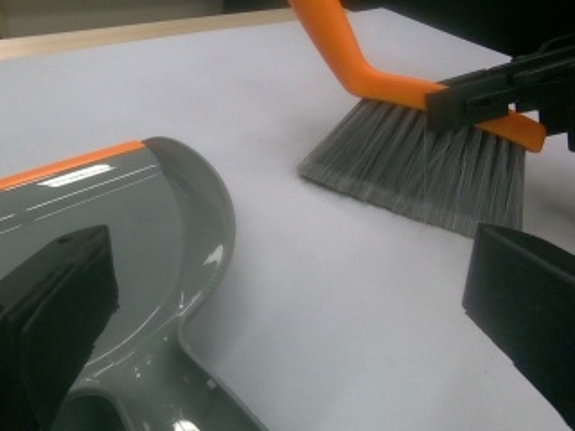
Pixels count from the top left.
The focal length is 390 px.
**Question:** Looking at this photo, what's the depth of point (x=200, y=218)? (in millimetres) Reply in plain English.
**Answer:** Approximately 208 mm.

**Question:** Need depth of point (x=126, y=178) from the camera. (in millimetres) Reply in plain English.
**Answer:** 217 mm.

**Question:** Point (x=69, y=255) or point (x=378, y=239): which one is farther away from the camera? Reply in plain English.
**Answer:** Point (x=378, y=239) sits farther back.

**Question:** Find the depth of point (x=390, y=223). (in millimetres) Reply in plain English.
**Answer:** The camera is 242 mm from point (x=390, y=223).

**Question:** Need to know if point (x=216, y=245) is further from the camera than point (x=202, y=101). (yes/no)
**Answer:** no

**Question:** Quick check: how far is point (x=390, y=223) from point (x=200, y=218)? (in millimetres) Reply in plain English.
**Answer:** I get 115 mm.

